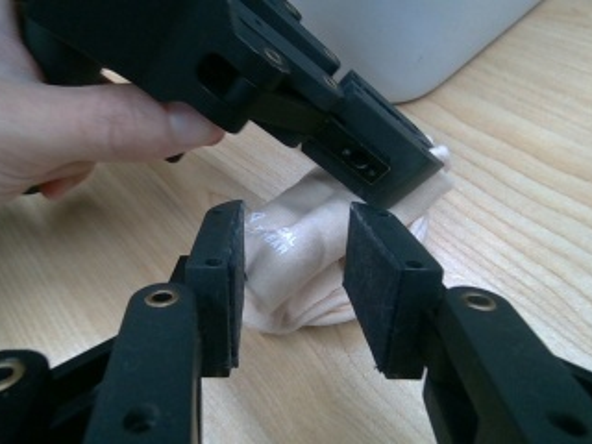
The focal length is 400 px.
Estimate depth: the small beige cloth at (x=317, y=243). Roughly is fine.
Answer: 11 cm
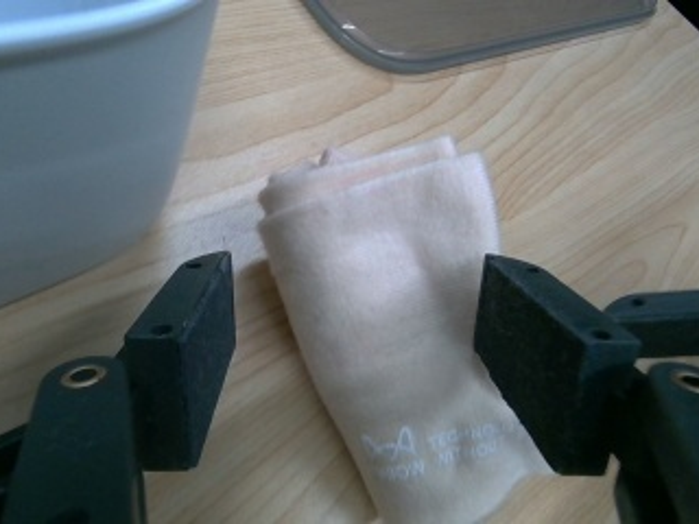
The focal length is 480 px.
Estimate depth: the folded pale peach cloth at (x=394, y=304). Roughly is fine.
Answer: 10 cm
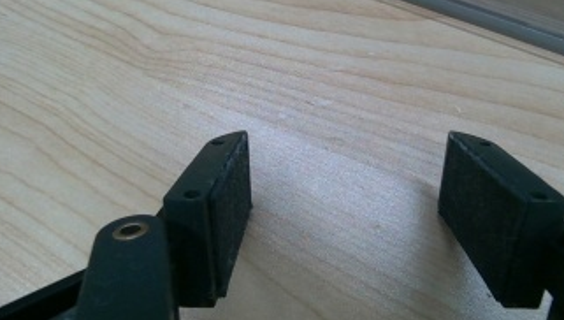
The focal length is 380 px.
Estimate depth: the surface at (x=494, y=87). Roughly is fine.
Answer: 12 cm
